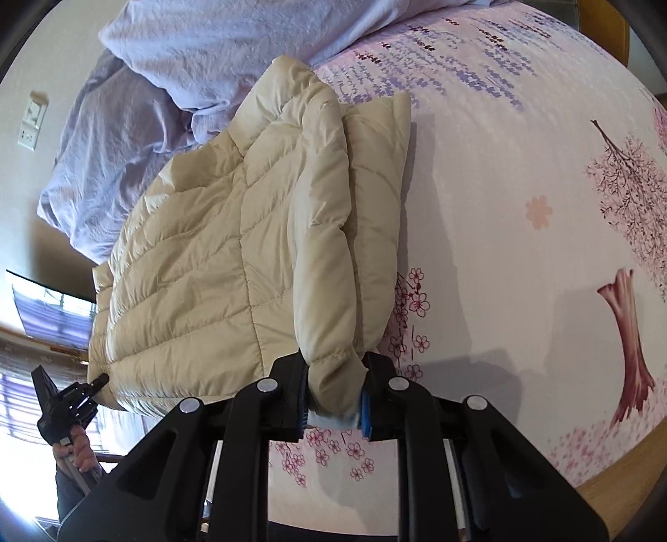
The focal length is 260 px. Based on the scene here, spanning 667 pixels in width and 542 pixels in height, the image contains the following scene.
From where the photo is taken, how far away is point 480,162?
0.148 meters

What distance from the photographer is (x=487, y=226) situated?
0.137 meters

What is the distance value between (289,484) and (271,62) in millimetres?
484

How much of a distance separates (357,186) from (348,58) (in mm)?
286

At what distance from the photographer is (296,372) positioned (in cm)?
8.5

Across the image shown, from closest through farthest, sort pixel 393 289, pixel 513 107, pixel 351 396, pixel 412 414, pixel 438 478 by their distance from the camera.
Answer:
pixel 438 478
pixel 412 414
pixel 351 396
pixel 393 289
pixel 513 107

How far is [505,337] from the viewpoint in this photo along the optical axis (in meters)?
0.116

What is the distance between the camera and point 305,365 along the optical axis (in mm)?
89

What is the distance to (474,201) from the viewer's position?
0.145m

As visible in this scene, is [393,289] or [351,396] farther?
[393,289]

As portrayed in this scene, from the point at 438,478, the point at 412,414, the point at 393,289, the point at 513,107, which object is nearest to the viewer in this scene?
the point at 438,478

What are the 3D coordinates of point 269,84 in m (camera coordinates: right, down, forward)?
(-0.055, -0.161, 0.174)

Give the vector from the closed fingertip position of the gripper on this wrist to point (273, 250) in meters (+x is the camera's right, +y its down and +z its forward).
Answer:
(-0.038, -0.049, 0.028)

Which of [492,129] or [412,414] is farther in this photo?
[492,129]

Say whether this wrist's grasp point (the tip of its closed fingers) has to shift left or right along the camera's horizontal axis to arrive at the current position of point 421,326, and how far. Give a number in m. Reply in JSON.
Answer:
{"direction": "right", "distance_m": 0.052}

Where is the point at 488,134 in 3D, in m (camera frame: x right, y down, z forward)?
(0.119, -0.103, 0.149)

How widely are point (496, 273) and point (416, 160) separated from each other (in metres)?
0.102

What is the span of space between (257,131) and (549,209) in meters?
0.235

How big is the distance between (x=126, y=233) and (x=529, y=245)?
1.232 ft

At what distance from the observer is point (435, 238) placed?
0.153 metres

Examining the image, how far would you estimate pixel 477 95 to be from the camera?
0.525 ft

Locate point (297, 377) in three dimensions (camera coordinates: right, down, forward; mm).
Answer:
(-12, 37, 82)

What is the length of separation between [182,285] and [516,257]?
0.228 meters

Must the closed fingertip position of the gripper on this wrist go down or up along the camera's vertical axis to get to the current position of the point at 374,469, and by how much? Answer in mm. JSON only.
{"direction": "down", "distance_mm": 92}

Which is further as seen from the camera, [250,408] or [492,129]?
[492,129]

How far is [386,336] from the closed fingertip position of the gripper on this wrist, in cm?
4.0

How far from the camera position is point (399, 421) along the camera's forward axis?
6.6 cm
